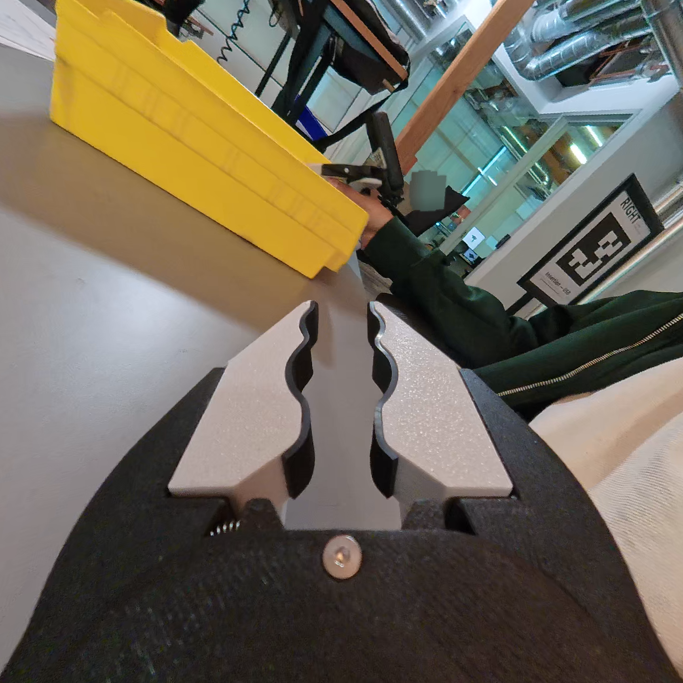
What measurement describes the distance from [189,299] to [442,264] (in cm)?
39.8

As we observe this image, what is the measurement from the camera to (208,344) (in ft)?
0.697

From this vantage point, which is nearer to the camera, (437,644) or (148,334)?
(437,644)

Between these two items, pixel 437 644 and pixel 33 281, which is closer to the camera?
pixel 437 644

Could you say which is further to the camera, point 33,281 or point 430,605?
point 33,281

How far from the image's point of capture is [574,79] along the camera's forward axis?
10.860 ft

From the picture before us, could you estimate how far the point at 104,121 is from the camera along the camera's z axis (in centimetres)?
27.6

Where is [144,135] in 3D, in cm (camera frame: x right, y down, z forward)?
(-17.1, -18.0, 28.3)

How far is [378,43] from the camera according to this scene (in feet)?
4.321

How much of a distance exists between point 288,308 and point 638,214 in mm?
927

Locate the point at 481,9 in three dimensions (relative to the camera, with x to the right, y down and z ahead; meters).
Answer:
(1.388, -3.265, 3.101)

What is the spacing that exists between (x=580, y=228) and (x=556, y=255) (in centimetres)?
7.4

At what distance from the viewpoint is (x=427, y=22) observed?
4543mm

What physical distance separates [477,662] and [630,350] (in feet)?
1.261

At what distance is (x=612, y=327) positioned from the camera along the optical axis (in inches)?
13.06

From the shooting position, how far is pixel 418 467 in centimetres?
6.8

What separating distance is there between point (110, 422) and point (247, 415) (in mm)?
99

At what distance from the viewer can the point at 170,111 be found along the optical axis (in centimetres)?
27.2

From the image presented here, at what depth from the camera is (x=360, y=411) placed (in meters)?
0.271

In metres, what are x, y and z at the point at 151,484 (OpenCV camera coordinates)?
(-0.037, 0.028, 0.065)

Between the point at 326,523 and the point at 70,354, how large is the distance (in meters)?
0.149
